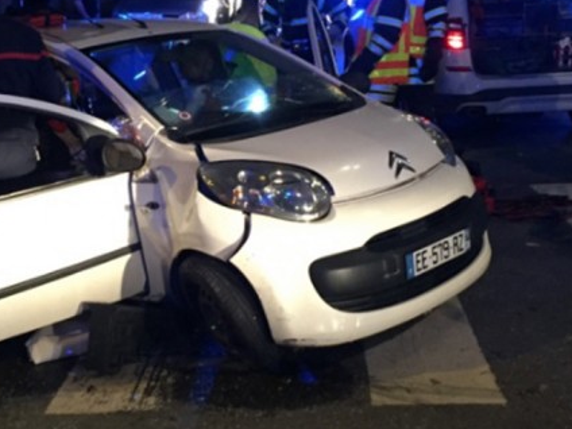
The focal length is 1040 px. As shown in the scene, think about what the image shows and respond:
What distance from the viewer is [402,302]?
4.56m

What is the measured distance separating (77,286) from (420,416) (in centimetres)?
157

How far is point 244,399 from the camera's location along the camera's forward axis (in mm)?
4485

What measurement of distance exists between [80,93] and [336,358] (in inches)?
73.7

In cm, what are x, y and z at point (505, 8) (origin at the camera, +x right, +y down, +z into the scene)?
(210, -199, 1024)

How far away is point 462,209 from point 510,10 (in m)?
5.84

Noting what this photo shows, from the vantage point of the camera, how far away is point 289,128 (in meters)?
5.01

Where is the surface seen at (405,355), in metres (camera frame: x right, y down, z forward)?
(0.54, 0.64, 4.94)

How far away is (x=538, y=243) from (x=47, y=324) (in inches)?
131

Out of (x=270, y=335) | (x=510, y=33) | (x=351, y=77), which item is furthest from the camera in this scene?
(x=510, y=33)

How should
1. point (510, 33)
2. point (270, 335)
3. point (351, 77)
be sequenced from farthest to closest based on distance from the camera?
point (510, 33), point (351, 77), point (270, 335)

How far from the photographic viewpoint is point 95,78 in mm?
5124

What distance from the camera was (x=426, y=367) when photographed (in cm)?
480

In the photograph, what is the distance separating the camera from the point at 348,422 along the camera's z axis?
4.26 m

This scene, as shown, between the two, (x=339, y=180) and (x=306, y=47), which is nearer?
(x=339, y=180)

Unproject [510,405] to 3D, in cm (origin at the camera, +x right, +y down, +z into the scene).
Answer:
(90, 77, 442)

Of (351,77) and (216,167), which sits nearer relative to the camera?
(216,167)

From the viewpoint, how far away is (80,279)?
15.2 ft

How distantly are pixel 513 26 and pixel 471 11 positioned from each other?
808 millimetres

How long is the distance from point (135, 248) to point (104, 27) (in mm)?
1473

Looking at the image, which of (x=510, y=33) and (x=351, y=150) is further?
(x=510, y=33)

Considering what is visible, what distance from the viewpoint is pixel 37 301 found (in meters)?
4.51

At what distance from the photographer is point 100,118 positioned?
510cm
